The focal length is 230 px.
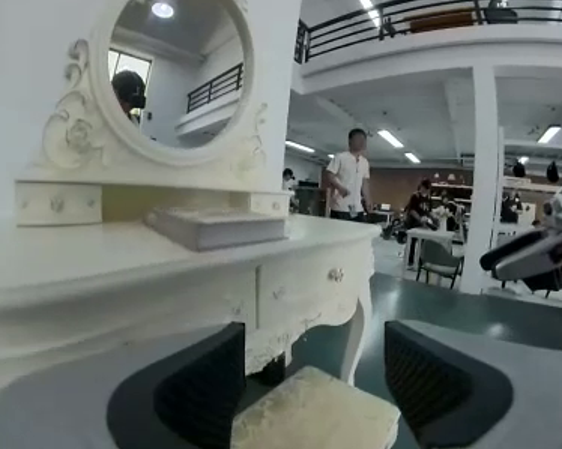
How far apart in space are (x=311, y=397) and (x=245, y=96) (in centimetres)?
89.3

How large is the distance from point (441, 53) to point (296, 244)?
9.456 feet

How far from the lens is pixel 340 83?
2713 mm

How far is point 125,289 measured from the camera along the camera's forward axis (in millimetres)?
202

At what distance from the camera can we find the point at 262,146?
0.820 meters

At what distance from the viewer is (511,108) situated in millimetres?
2155

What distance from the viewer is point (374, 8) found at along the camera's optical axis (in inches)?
90.75

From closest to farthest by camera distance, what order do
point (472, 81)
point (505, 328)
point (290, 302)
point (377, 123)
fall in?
point (290, 302) → point (505, 328) → point (472, 81) → point (377, 123)

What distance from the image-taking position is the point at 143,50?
1.641 feet

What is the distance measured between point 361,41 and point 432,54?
1188mm

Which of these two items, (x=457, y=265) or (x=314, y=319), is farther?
(x=457, y=265)

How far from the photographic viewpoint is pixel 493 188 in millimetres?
1571

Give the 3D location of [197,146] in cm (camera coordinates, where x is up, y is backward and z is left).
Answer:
(23.6, -66.8, 26.0)

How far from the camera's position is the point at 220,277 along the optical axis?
0.309 m

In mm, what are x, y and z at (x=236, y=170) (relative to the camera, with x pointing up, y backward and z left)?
(182, -759, 152)

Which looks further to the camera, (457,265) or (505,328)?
(457,265)

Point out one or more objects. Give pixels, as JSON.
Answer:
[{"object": "stool", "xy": [311, 443]}]

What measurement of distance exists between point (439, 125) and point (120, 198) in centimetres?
503.6
